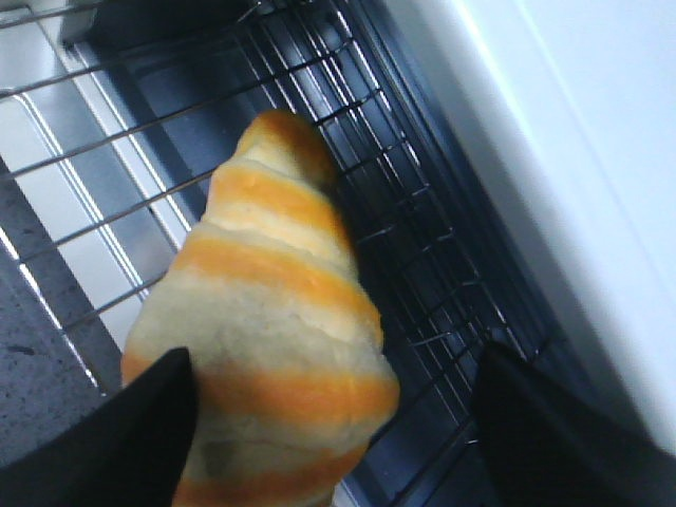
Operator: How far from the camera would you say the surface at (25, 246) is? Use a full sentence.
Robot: From the lens, the surface at (25, 246) is about 21.1 cm away.
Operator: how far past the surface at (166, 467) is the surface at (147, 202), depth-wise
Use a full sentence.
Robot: The extra depth of the surface at (147, 202) over the surface at (166, 467) is 10.9 cm.
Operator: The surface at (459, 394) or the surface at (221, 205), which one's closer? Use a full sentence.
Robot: The nearer to the camera, of the surface at (221, 205) and the surface at (459, 394), is the surface at (221, 205).
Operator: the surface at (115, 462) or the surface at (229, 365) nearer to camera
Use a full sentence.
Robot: In the depth comparison of the surface at (115, 462) and the surface at (229, 365), the closer one is the surface at (115, 462).
